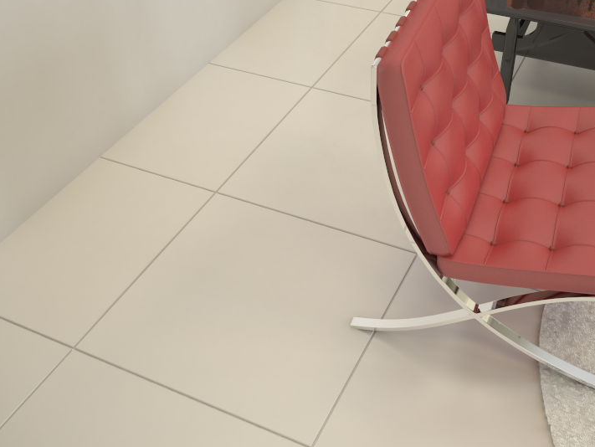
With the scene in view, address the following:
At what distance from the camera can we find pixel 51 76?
7.53ft

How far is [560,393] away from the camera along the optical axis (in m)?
1.78

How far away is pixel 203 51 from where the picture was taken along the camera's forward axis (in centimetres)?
300

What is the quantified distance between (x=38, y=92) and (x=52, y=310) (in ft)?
2.19

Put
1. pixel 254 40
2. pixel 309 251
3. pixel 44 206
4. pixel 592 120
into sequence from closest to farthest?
pixel 592 120 → pixel 309 251 → pixel 44 206 → pixel 254 40

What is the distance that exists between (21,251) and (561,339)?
157 cm

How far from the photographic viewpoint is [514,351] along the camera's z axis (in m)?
1.89

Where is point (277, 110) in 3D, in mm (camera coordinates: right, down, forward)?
(-74, -422, 2770)

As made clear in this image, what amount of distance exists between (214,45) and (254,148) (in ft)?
2.24

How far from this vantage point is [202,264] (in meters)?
2.19

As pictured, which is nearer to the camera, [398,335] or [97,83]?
[398,335]

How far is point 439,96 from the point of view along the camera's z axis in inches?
62.4

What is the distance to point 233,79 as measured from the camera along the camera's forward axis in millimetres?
2951

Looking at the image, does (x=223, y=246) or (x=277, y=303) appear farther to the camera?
(x=223, y=246)

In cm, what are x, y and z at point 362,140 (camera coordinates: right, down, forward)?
(23, -29, 260)

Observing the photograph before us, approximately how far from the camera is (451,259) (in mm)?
1690

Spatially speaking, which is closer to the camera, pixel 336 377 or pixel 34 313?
pixel 336 377

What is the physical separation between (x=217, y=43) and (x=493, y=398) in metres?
1.92

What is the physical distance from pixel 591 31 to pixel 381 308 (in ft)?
3.68

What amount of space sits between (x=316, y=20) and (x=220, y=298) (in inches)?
66.0

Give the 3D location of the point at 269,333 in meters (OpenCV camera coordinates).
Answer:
(-0.07, 0.29, 1.98)

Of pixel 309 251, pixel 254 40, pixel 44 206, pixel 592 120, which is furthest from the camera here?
pixel 254 40

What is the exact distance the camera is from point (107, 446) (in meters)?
1.76
